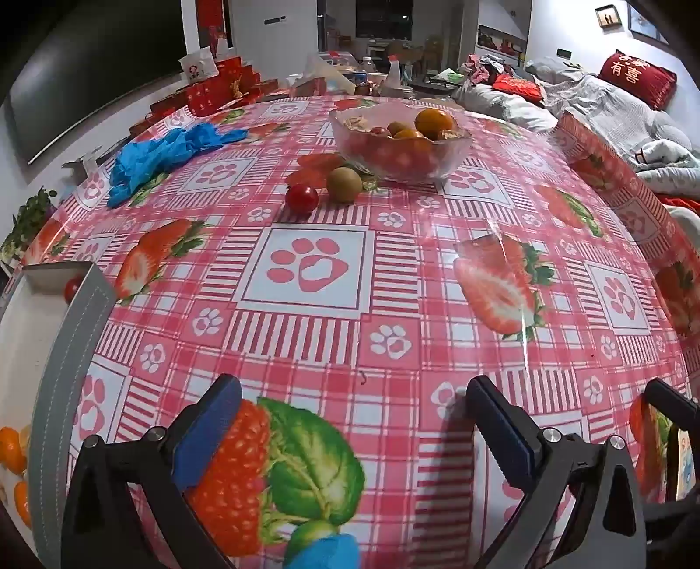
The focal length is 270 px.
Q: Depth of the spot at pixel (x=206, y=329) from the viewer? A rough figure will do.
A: 13 cm.
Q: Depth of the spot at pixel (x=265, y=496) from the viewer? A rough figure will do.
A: 8 cm.
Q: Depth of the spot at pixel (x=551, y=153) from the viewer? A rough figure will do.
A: 31 cm.
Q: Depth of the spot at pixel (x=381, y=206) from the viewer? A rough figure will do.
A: 19 cm.
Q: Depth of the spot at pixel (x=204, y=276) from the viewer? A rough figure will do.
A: 15 cm.
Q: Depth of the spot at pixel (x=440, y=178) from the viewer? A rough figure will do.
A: 21 cm.
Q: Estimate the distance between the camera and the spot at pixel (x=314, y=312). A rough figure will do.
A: The spot at pixel (x=314, y=312) sits about 14 cm away.
